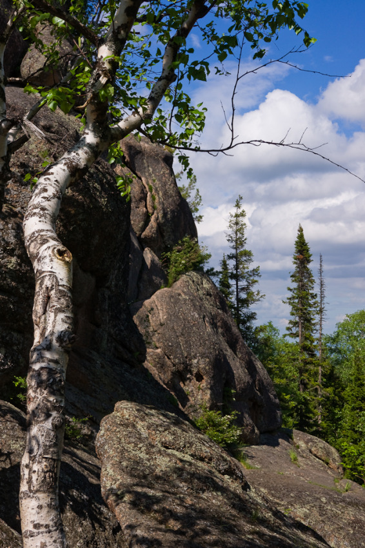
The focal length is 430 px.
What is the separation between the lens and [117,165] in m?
26.8

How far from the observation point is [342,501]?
440 inches

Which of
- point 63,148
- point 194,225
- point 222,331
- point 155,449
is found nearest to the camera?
point 155,449

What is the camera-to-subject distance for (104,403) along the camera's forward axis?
34.2 feet

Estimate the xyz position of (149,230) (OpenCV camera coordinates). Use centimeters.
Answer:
(-221, -289, 2823)

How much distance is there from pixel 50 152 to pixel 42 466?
29.7 feet

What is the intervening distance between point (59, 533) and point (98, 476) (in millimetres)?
3848

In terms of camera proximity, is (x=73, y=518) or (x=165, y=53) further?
(x=165, y=53)

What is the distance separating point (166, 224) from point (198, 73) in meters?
23.4

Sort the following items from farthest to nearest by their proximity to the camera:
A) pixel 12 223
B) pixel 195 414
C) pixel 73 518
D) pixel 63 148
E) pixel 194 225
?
pixel 194 225 > pixel 195 414 > pixel 63 148 > pixel 12 223 > pixel 73 518

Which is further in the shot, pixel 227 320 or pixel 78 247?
pixel 227 320

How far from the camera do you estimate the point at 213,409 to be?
2019 centimetres

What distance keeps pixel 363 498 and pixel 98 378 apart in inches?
397

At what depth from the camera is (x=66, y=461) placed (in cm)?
627

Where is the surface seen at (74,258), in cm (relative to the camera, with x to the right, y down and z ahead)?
(-279, -41, 1098)

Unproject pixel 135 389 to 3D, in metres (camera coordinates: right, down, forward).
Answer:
(-1.35, 3.27, 12.07)

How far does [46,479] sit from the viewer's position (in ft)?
10.2

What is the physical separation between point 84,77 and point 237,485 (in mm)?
6785

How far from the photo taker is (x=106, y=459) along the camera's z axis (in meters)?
5.82

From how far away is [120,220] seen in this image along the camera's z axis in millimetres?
12008

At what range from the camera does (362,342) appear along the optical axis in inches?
2584

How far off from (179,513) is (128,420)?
192cm

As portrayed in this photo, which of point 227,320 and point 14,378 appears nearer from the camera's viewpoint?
point 14,378
